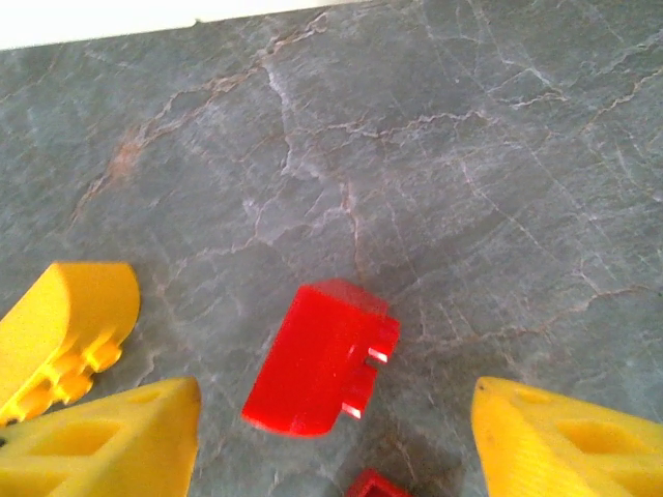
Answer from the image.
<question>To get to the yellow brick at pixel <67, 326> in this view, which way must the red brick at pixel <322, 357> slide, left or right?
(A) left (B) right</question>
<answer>A</answer>
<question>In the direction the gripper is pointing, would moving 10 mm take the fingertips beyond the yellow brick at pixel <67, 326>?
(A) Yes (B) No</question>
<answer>B</answer>
